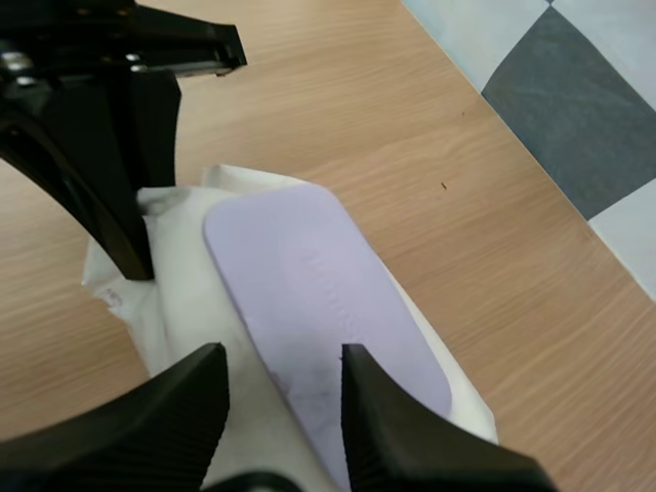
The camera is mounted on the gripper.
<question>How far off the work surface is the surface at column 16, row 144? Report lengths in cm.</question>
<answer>10.0 cm</answer>
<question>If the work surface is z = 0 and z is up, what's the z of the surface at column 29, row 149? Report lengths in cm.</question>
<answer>9.8 cm</answer>
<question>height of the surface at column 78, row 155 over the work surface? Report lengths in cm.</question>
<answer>11.3 cm</answer>
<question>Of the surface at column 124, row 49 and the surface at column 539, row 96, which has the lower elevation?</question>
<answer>The surface at column 539, row 96</answer>
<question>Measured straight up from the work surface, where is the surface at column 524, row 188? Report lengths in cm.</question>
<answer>0.0 cm</answer>
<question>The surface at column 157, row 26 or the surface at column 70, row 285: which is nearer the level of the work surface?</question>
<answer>The surface at column 70, row 285</answer>
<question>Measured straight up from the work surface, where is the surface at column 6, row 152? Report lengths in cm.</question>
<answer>9.6 cm</answer>
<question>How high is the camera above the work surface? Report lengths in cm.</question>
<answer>22.8 cm</answer>
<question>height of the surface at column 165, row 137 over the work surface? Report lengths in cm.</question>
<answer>10.2 cm</answer>
